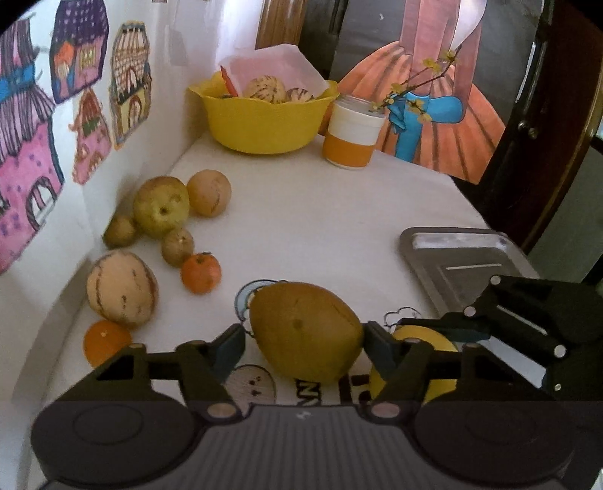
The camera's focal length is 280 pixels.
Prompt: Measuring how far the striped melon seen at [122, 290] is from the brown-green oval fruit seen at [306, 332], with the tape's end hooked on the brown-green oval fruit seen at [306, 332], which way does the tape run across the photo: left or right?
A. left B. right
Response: A

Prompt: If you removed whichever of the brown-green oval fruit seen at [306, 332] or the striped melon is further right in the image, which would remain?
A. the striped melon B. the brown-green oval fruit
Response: A

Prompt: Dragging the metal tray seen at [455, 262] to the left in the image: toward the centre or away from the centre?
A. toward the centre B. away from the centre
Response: A

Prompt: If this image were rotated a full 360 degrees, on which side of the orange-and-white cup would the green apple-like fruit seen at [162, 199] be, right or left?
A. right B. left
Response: B

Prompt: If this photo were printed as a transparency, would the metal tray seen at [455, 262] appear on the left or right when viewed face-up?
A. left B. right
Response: B

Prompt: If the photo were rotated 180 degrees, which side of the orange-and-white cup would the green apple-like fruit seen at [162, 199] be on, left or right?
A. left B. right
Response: B

